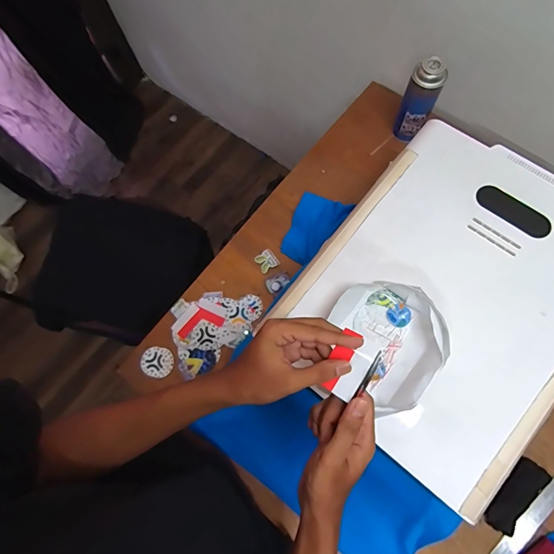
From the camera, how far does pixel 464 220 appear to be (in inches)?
22.54

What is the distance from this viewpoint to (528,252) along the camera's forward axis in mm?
545

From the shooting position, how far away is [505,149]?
600 millimetres

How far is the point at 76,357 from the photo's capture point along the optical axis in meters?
1.541

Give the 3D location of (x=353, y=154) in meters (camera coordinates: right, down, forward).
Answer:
(0.178, -0.286, 0.820)

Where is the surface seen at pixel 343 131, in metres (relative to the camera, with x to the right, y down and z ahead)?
(0.158, -0.344, 0.830)

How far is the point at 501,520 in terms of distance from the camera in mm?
588

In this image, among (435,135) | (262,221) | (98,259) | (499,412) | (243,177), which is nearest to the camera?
(499,412)

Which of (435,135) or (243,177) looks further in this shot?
(243,177)

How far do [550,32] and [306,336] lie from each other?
0.674 meters

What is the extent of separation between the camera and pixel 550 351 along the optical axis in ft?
1.655

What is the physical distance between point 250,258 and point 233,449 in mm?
381

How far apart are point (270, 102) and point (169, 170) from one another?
60.7cm

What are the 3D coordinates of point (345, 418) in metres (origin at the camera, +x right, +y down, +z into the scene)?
(0.068, 0.140, 0.348)

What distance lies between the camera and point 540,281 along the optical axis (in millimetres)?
530

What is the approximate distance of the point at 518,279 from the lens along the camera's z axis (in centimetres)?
53.5

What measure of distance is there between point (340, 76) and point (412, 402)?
1.677 meters

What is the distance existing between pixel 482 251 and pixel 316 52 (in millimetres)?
1460

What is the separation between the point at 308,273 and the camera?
1.905 feet

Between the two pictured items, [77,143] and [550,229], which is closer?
[550,229]

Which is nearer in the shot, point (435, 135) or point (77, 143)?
point (435, 135)

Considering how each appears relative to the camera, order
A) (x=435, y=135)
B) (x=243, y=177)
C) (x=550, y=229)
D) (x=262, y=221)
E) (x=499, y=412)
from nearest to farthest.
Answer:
(x=499, y=412)
(x=550, y=229)
(x=435, y=135)
(x=262, y=221)
(x=243, y=177)

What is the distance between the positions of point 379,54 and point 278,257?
139.5 centimetres
